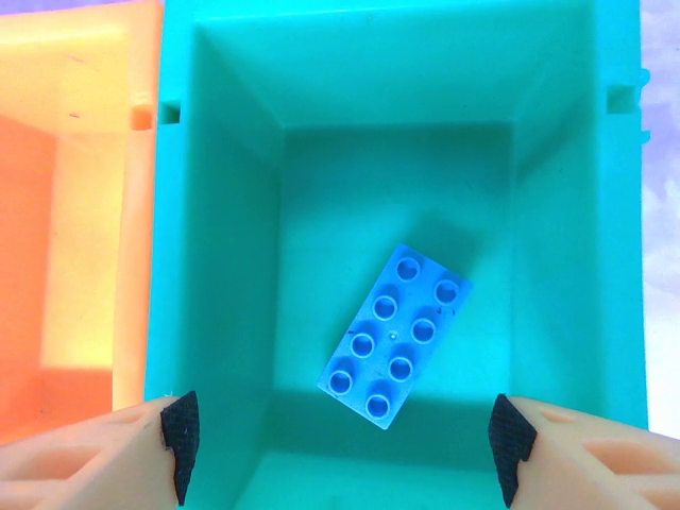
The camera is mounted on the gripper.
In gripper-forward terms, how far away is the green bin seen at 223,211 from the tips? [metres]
0.059 m.

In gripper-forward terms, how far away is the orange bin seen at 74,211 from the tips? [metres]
0.131 m.

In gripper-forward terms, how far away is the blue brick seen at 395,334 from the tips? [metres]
0.058 m.

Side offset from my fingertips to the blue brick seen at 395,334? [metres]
Right by 0.020 m.

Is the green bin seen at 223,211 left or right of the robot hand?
Left.

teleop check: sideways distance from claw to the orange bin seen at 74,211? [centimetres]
Left by 13.4 cm.

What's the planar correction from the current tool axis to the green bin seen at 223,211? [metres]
Left by 0.038 m; up by 0.028 m.

